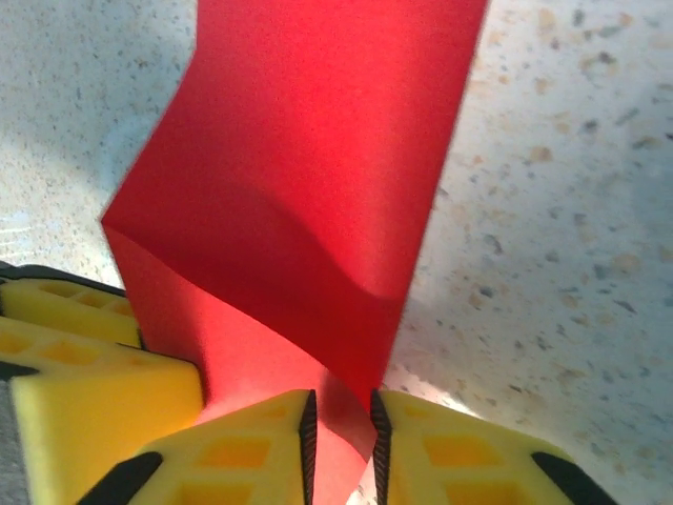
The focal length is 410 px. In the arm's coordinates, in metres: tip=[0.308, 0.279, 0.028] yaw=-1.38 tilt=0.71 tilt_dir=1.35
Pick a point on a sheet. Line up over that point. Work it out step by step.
Sheet: at (317, 158)
Spot straight below the gripper: (384, 380)
Gap right in the picture ≈ -0.015 m
Gap up in the picture ≈ 0.056 m
Picture right, in the arm's axes = (cos(yaw), sin(yaw)) = (cos(-1.38), sin(-1.38)) = (0.190, -0.982)
Picture up, in the arm's axes = (-sin(yaw), cos(yaw)) = (0.982, 0.190)
Move = gap right * picture right + gap up * picture up = -0.015 * (0.190, -0.982) + 0.056 * (0.982, 0.190) = (0.052, 0.025) m
Goal = tip + move = (0.308, 0.279) + (0.052, 0.025) = (0.360, 0.304) m
Length of the move = sqrt(0.052^2 + 0.025^2) = 0.058 m
Lined up before the move (within 0.02 m)? 0.058 >= 0.02, so no
